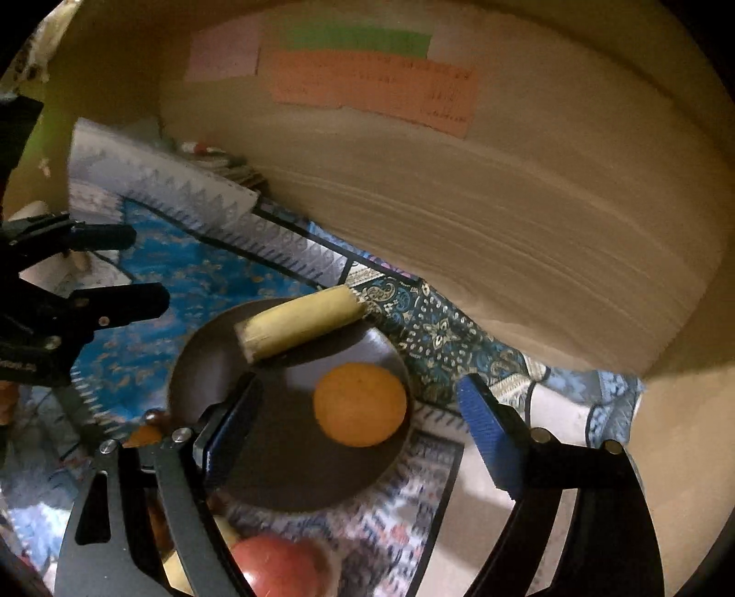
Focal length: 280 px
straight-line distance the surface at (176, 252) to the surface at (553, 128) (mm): 369
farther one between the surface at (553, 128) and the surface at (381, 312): surface at (381, 312)
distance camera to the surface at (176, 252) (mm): 250
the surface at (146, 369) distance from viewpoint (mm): 200
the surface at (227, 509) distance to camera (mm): 138
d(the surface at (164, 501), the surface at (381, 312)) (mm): 267
